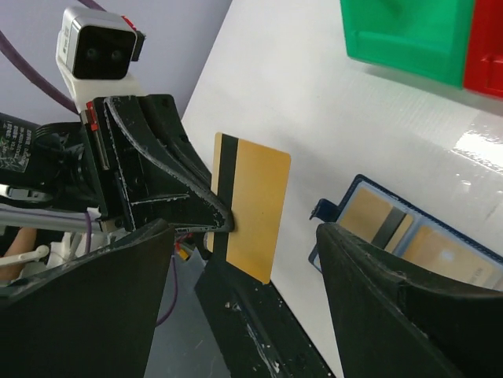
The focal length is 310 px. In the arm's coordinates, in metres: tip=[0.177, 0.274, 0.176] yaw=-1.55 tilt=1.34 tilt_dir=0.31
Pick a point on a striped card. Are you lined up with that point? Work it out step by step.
Striped card: pixel (250, 206)
Going straight down, the gripper lands at: (281, 233)
Error right in the image ≈ -0.016 m
Error up in the image ≈ 0.016 m
Image right, in the arm's axes = (cos(yaw), sin(yaw)) = (cos(-1.55), sin(-1.55)) = (0.021, -1.000)
Image up, in the arm's axes = (-sin(yaw), cos(yaw)) = (1.000, 0.021)
Move = error right × image right + error up × image up = -0.016 × (0.021, -1.000) + 0.016 × (1.000, 0.021) = (0.016, 0.016) m
New position = tip + move = (0.177, 0.274) + (0.016, 0.016) = (0.193, 0.290) m
Distance to move = √(0.016² + 0.016²) = 0.023 m
Lined up (within 0.02 m)? 0.023 ≥ 0.02, so no
